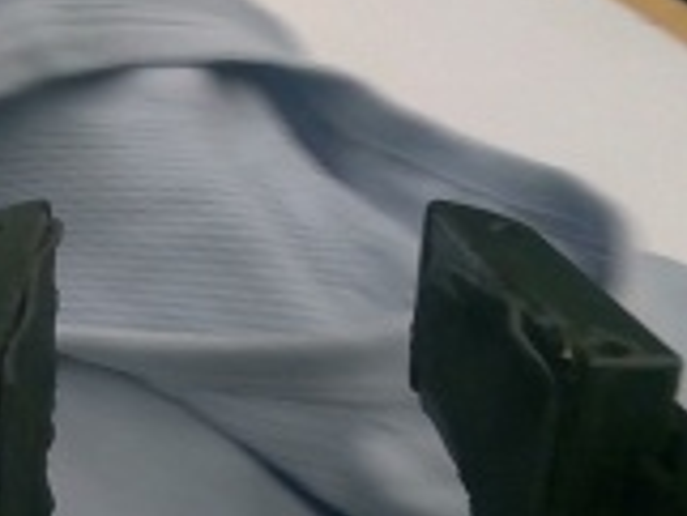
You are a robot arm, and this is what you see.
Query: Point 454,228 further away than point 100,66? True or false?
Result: False.
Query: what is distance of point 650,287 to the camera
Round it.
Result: 0.27 meters.
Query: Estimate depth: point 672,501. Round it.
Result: 0.07 meters.
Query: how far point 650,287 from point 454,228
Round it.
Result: 0.19 meters.
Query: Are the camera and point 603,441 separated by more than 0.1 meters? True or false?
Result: False.
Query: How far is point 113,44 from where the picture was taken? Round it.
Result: 0.19 meters.
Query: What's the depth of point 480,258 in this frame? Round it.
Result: 0.09 meters.
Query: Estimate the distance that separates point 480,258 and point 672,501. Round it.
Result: 0.03 meters.
